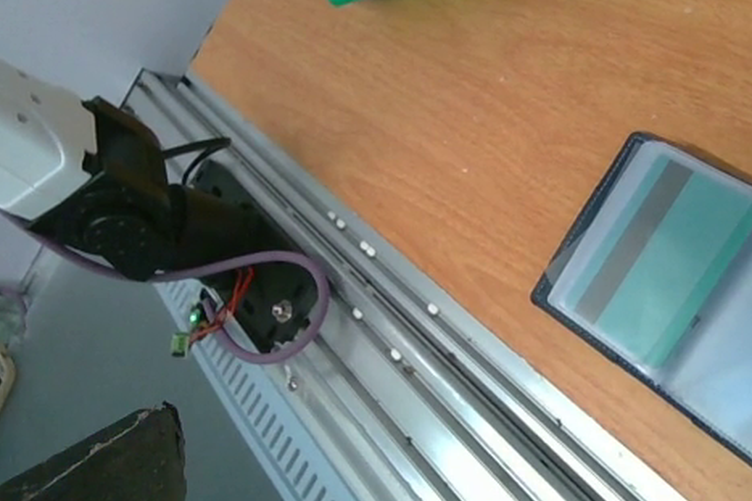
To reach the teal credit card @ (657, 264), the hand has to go right.
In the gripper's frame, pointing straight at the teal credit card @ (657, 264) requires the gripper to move down.
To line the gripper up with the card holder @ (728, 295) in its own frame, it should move 0.109 m right and 0.075 m down.
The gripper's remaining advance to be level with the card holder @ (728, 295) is 0.158 m.
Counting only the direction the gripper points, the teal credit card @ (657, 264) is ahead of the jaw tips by 0.179 m.
